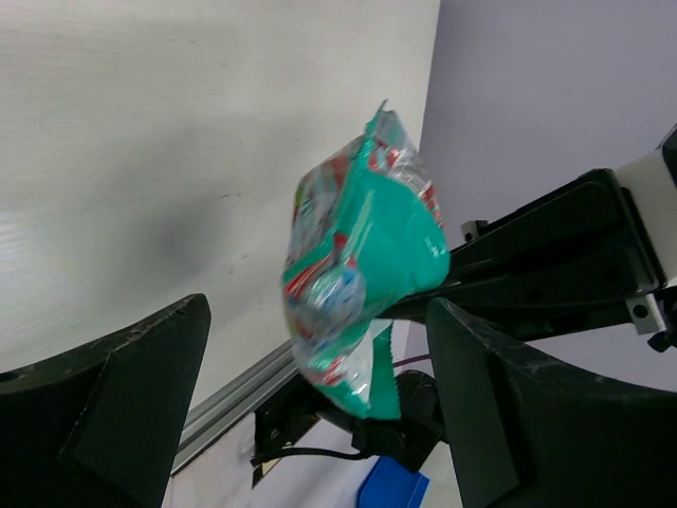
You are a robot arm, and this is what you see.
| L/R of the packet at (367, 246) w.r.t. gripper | right |
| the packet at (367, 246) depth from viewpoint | 16 centimeters |
